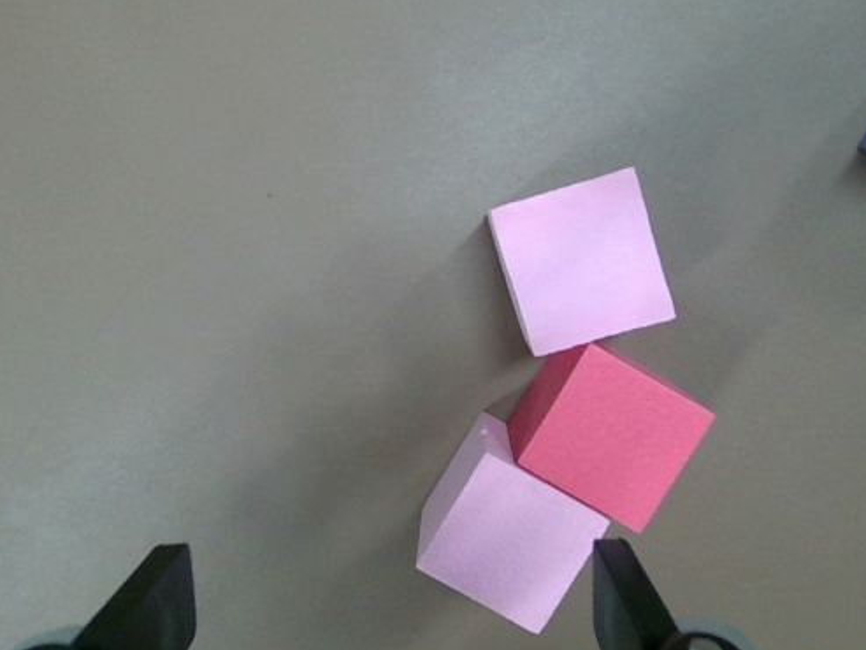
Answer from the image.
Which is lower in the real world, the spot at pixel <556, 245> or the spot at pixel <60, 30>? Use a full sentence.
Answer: Of the spot at pixel <556, 245> and the spot at pixel <60, 30>, the spot at pixel <60, 30> is lower.
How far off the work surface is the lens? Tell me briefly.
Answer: The camera is 330 millimetres above the work surface.
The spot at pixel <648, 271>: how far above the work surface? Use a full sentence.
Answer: Measured up from the work surface, the spot at pixel <648, 271> is at 61 millimetres.
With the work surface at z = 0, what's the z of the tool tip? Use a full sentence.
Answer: To bring its tips level with the work surface, the hand must descend 175 millimetres.
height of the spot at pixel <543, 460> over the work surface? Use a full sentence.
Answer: The spot at pixel <543, 460> is 60 millimetres above the work surface.
